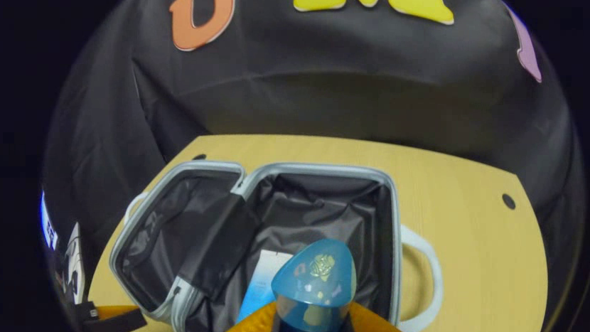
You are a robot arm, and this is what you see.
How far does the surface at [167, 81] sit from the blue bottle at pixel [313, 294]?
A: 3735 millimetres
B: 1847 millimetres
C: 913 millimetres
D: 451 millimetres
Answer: C
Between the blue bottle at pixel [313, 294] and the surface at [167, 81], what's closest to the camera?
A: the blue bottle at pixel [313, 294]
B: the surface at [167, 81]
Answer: A
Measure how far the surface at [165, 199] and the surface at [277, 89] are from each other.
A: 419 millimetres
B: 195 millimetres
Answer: A
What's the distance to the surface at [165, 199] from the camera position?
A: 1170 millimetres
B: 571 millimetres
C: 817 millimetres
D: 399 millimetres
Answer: D
